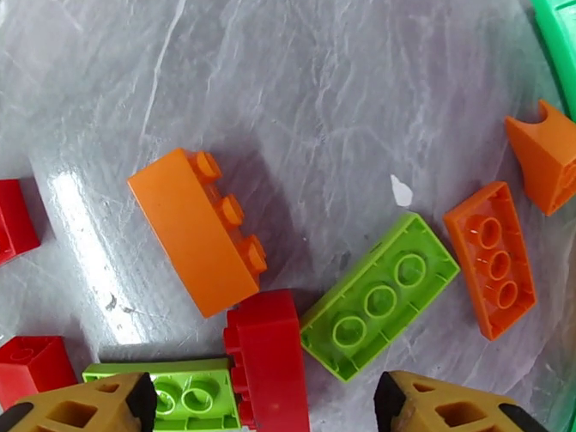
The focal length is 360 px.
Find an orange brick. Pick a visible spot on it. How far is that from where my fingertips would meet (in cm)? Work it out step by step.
Where the fingertips would meet: pixel (270, 390), depth ≈ 9.0 cm
Orange brick: pixel (218, 264), depth ≈ 10.2 cm
Ahead = object depth - fingertip depth = 10.2 - 9.0 = 1.2 cm
Right of the fingertips ≈ -1.5 cm
Down from the fingertips ≈ -3.4 cm
Straight-line distance = sqrt(ahead^2 + right^2 + down^2) = sqrt(1.2^2 + (-1.5)^2 + (-3.4)^2) = 3.9 cm
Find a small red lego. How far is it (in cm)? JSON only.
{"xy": [30, 365], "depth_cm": 10.9}
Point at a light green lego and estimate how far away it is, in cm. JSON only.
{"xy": [409, 267], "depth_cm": 13.0}
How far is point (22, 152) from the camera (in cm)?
12.9
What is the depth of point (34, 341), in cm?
13.4
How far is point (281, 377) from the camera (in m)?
0.107
